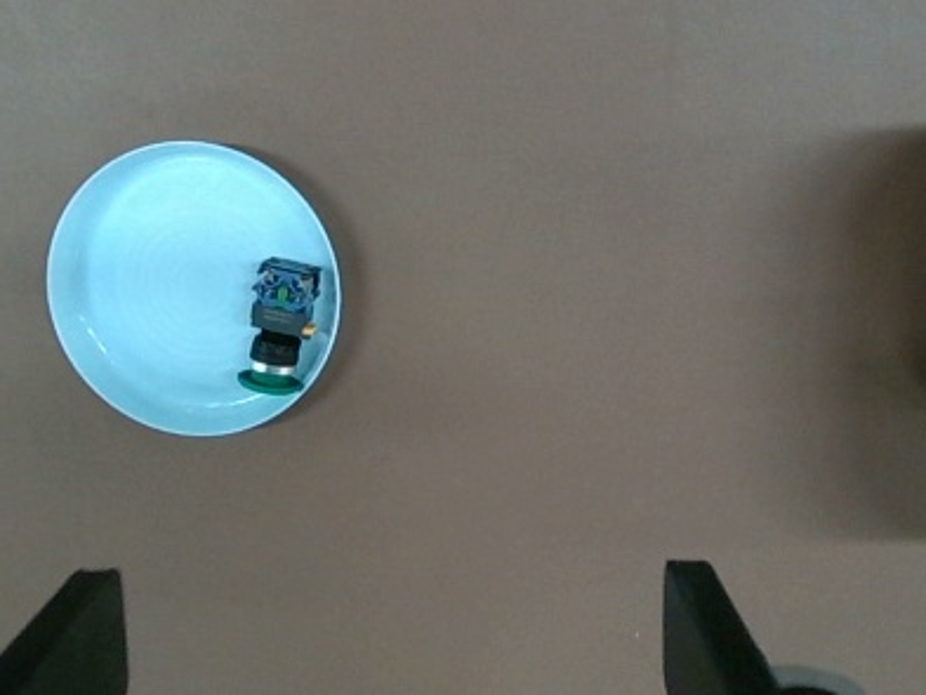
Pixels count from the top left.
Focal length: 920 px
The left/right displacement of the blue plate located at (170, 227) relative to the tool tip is 6.7 in to the left.
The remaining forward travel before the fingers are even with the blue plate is 16.1 in.
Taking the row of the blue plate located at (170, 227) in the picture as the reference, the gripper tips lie below it.
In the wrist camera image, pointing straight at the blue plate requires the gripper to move up.
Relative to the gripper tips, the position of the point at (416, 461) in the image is higher.
